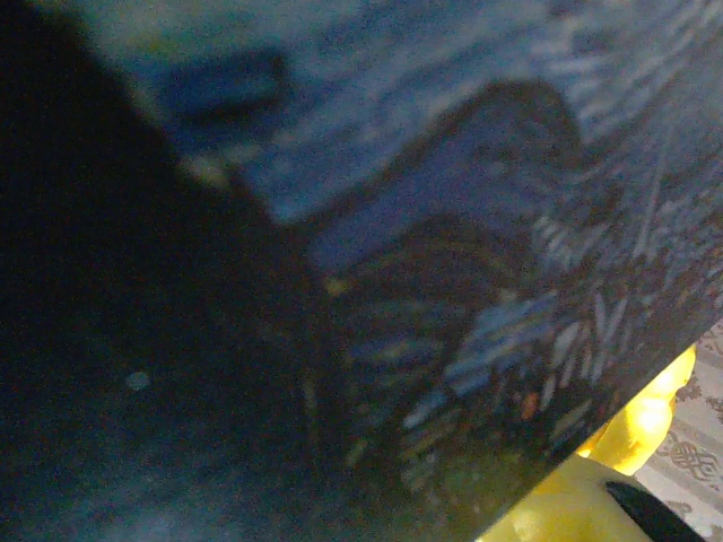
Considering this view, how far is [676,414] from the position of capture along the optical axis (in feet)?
1.72

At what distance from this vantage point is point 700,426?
50.8 cm

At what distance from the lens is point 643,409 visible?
1.031 feet

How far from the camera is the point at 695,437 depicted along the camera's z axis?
50.8cm

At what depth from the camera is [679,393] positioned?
528 millimetres

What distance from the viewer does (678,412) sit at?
52.3 centimetres
